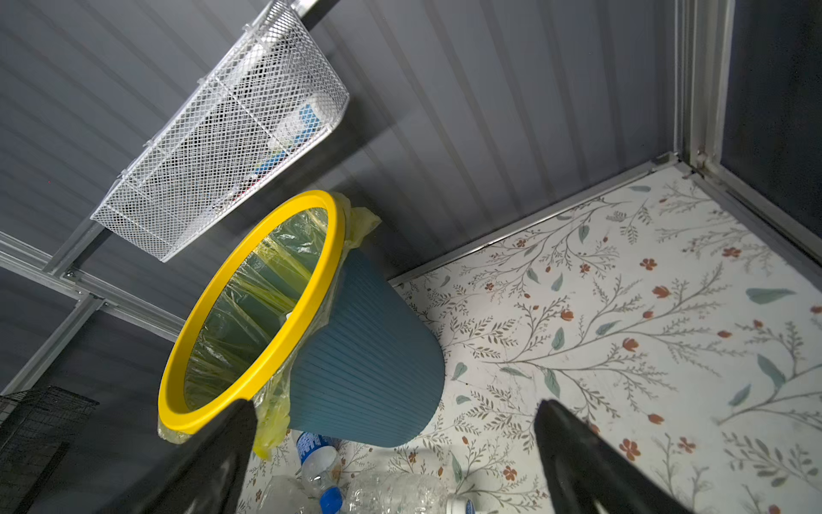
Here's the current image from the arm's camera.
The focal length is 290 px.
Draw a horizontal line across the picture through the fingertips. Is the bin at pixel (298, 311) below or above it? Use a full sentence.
In the picture, the bin at pixel (298, 311) is above the fingertips.

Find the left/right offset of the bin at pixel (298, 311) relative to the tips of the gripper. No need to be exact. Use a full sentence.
Lining my fingers up with the bin at pixel (298, 311) takes a sideways move of 3 inches left.

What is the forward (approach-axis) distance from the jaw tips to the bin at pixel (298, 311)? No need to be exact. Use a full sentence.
To be level with the bin at pixel (298, 311), the gripper must still advance 5 inches.

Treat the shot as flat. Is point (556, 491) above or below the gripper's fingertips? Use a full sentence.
Point (556, 491) appears below the gripper's fingertips in the shot.

